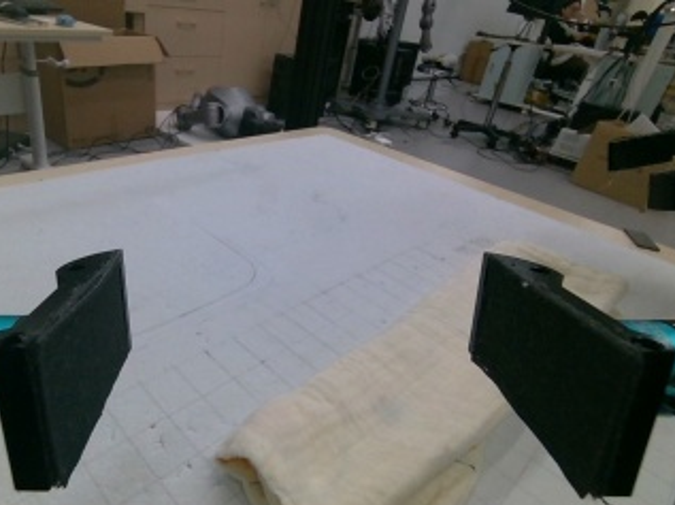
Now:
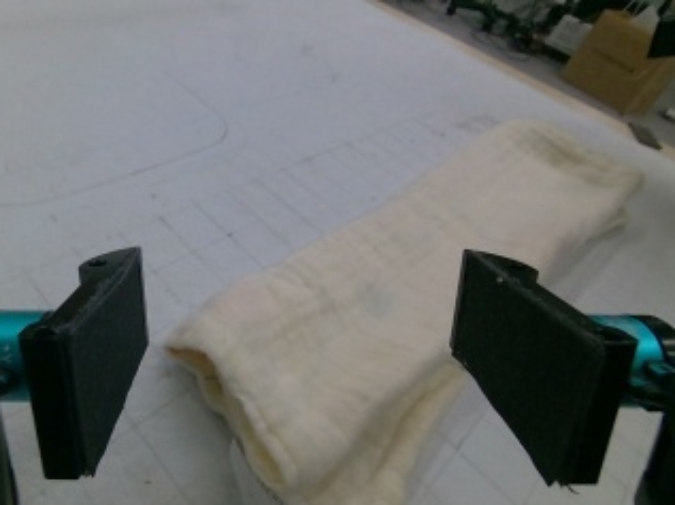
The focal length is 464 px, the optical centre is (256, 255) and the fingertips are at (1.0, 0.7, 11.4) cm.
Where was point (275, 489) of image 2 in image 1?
out of view
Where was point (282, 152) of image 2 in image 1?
[302, 287]
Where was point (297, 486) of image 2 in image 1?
out of view
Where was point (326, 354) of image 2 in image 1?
[348, 458]
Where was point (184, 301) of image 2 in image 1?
[228, 420]
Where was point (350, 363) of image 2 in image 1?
[368, 464]
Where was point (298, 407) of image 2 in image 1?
[326, 503]
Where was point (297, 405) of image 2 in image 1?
[325, 502]
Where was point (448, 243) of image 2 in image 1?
[448, 357]
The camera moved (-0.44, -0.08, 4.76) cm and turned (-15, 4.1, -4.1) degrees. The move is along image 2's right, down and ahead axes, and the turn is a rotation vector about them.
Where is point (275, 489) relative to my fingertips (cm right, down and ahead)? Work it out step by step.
Same point in image 1: out of view, so can't triangulate
Estimated depth ≈ 12.0 cm
Right of the camera = (x − centre x) × depth ÷ focal length = (275 − 256) × 12.0 ÷ 464 = 0.5 cm
Down from the camera = (y − centre y) × depth ÷ focal length = (489 − 255) × 12.0 ÷ 464 = 6.1 cm
Offset = (right, down, depth) − fingertips = (0.5, 6.1, 12.0) − (1.0, 0.7, 11.4) = (-0.5, 5.4, 0.6) cm
Between the fingers? no
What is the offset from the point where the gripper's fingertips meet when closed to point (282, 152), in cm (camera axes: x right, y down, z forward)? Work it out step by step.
Same point in image 1: (302, 287)
Lens distortion: small
Without the rotation = (302, 287) rotated by (15, -4.1, 4.1) degrees = (271, 167)
Shift in y = 167 − 152 = 15 px
Pixels from centre = 167 − 255 = -88 px
Depth = (focal length × move down − pixels from centre × move ahead) ÷ shift = (464 × (-0.08) − (-88) × 4.76) ÷ 15 = (-37.12 − (-418.88)) ÷ 15 = 381.76 ÷ 15 = 25.5 cm
Right of the camera = (x − centre x) × depth ÷ focal length = (282 − 256) × 25.5 ÷ 464 = 1.4 cm
Down from the camera = (y − centre y) × depth ÷ focal length = (152 − 255) × 25.5 ÷ 464 = -5.7 cm
Offset = (right, down, depth) − fingertips = (1.4, -5.7, 25.5) − (1.0, 0.7, 11.4) = (0.4, -6.4, 14.1) cm
Between the fingers? no
